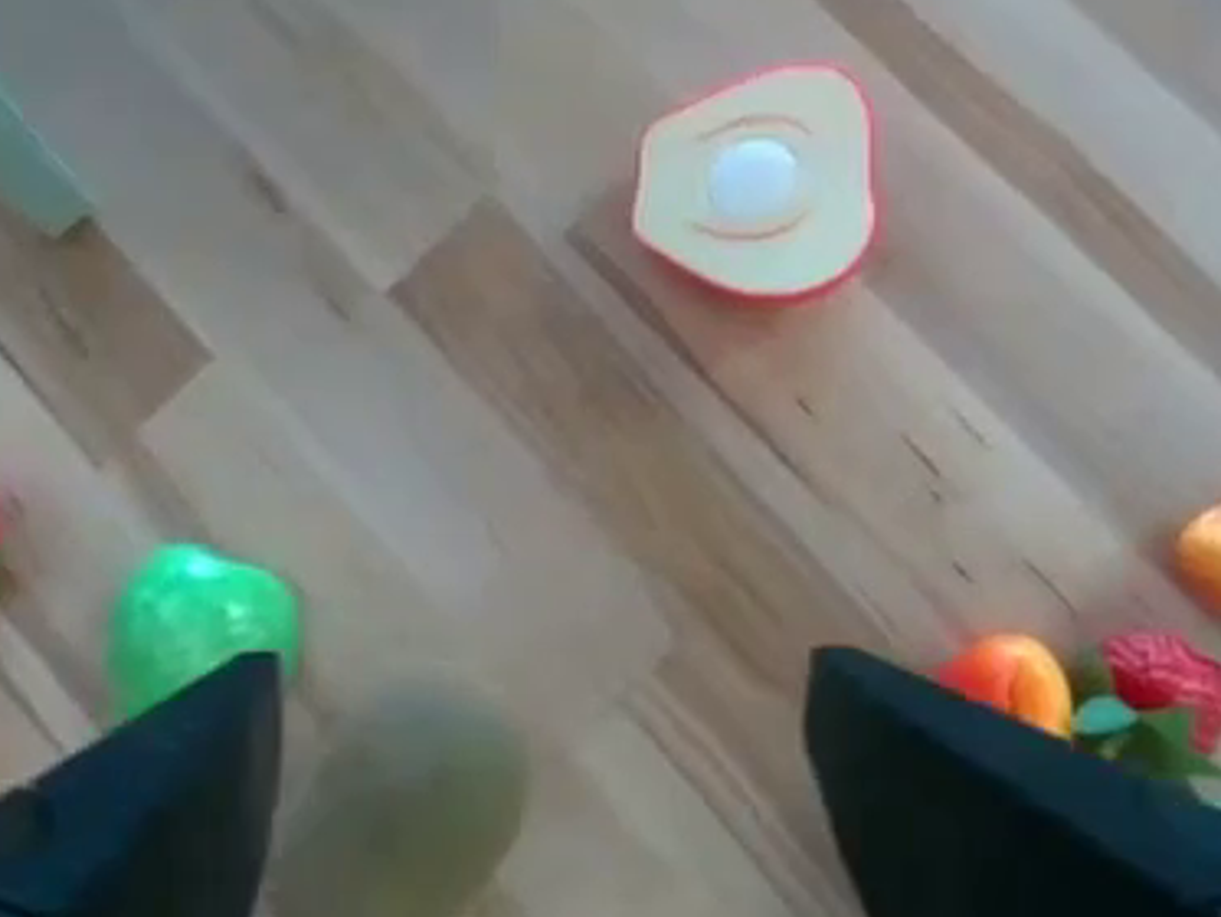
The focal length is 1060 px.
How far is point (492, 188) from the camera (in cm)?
27.8
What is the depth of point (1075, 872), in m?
0.067
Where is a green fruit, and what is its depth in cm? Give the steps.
Position in the image: (191, 627)
Edges: (106, 642), (296, 593)
Size in the image = √((296 - 106)² + (642 - 593)²) = 196 px
True size ≈ 4.8 cm
Distance = focal length · true size / size in the image = 1060 · 4.8 / 196 = 26.0 cm
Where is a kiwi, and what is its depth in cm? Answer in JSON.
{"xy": [400, 817], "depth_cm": 22.6}
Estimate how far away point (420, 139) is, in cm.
28.2
